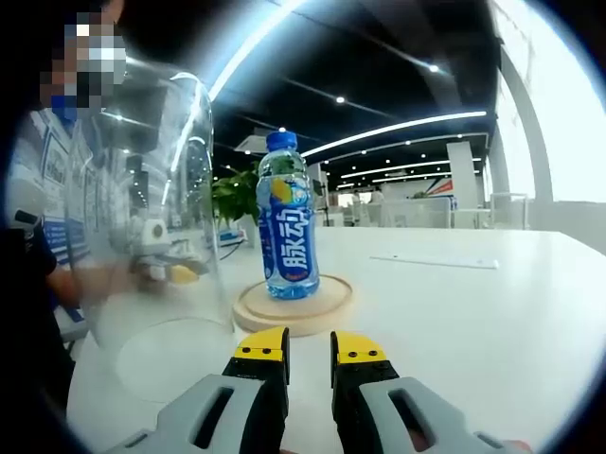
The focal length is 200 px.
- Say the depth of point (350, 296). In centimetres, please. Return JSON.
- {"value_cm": 23.5}
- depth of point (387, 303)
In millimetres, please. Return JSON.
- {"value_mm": 227}
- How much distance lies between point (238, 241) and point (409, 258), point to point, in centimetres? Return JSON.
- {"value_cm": 73.5}
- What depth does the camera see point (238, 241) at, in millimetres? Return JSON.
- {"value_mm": 887}
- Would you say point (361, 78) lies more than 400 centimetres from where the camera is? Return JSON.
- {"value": false}
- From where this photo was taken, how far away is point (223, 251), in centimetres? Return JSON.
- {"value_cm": 71.8}
